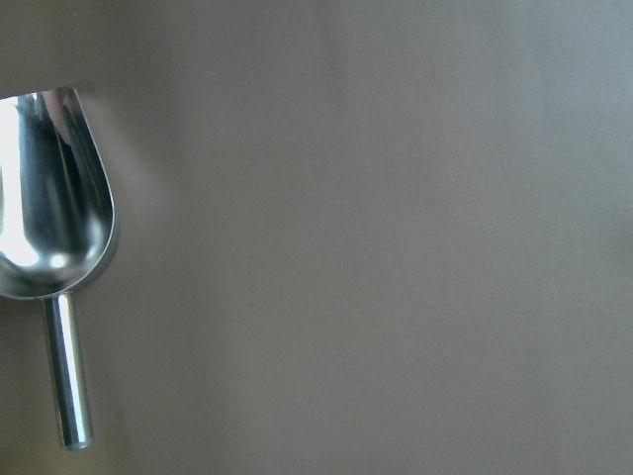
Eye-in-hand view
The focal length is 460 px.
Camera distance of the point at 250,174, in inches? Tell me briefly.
The point at 250,174 lies at roughly 13.0 in from the camera.
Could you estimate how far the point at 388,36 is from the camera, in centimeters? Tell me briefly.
The camera is separated from the point at 388,36 by 32.9 cm.
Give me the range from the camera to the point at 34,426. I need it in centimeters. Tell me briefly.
The range from the camera to the point at 34,426 is 33.2 cm.
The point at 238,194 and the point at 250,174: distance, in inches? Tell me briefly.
The point at 238,194 and the point at 250,174 are 0.7 in apart.
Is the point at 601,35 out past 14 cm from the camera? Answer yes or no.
yes
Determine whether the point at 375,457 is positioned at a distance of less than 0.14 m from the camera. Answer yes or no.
no
